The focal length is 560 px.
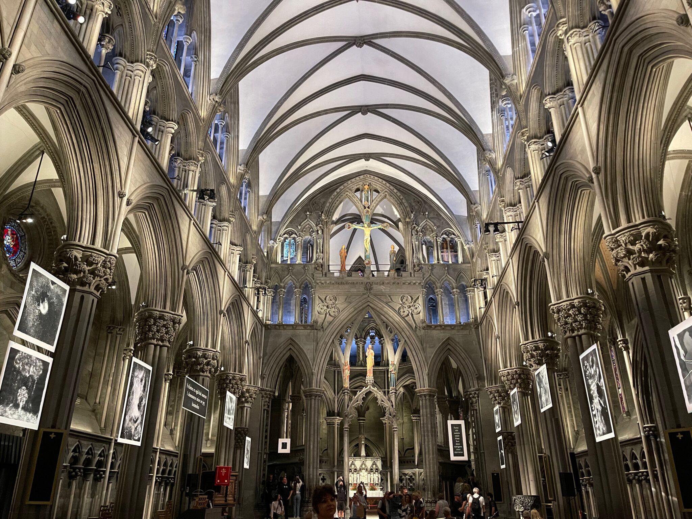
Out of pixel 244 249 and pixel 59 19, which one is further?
pixel 244 249

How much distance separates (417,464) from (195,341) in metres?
14.4

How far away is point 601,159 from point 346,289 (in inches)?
603

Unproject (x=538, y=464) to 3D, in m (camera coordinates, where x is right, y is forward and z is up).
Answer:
(5.14, 14.84, -5.47)

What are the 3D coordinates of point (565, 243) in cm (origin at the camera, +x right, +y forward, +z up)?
(488, 1233, 35)

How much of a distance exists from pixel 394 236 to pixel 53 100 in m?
23.1

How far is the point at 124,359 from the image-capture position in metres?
17.6

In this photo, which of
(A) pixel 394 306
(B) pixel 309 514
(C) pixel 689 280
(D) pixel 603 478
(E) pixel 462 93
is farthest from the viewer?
(A) pixel 394 306

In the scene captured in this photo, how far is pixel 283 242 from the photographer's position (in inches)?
1025

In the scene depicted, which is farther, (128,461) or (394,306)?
(394,306)

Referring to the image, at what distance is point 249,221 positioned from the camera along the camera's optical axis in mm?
22266

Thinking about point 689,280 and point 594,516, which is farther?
point 594,516

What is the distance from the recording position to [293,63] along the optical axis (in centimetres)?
1947

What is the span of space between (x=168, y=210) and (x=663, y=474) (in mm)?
12037

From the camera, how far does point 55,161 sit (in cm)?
1027

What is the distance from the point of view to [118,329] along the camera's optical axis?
17.8m

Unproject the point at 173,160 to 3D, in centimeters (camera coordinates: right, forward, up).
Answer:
(-461, 1488, 265)

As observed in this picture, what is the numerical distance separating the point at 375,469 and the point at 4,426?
648 inches

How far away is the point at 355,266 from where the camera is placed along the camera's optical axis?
1312 inches

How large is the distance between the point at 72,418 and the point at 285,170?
12832mm

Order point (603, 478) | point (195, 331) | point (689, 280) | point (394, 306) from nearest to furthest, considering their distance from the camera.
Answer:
point (603, 478), point (689, 280), point (195, 331), point (394, 306)

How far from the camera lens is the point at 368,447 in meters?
34.6

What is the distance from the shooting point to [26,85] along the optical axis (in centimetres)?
795
